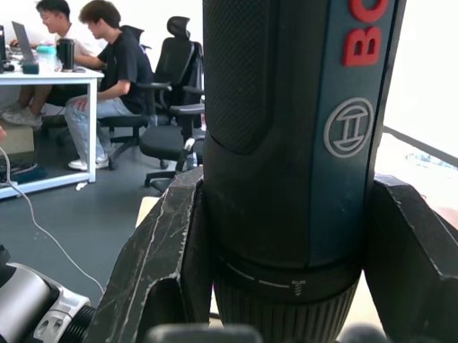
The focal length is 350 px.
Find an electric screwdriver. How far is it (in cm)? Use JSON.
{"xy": [304, 0], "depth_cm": 5.4}
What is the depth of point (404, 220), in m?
0.067
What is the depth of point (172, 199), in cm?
7.5
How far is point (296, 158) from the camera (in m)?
0.062
